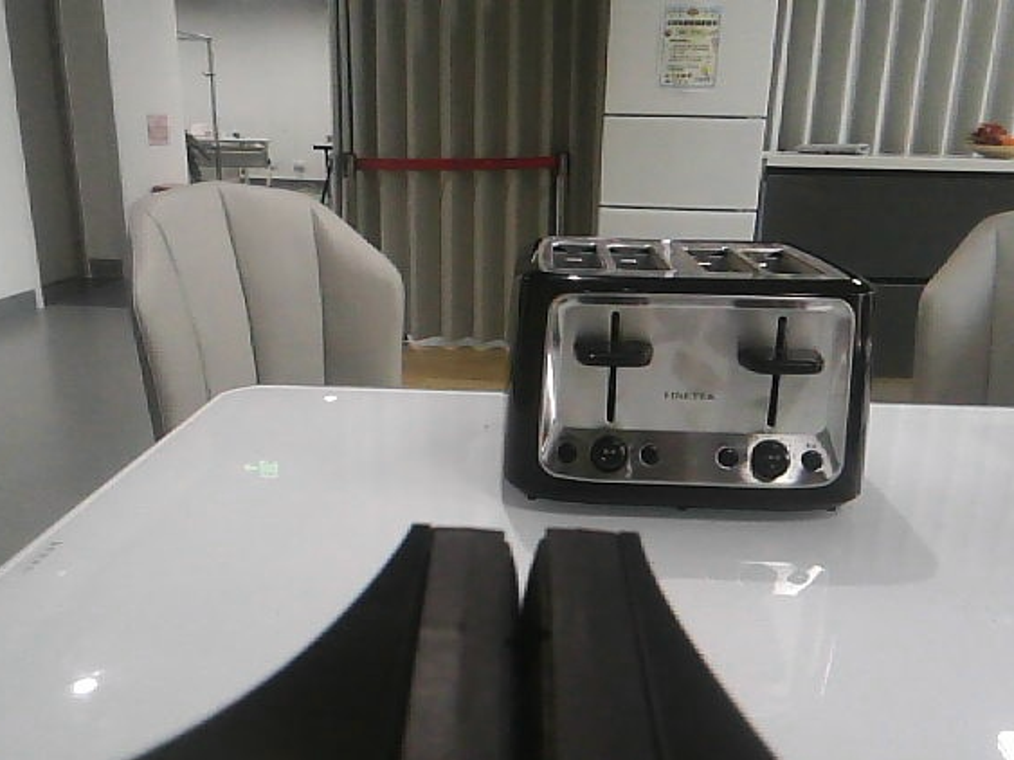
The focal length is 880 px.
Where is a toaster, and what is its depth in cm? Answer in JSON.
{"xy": [690, 373], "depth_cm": 62.1}
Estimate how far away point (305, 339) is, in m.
1.62
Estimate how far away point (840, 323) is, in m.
0.61
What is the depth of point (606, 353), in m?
0.61
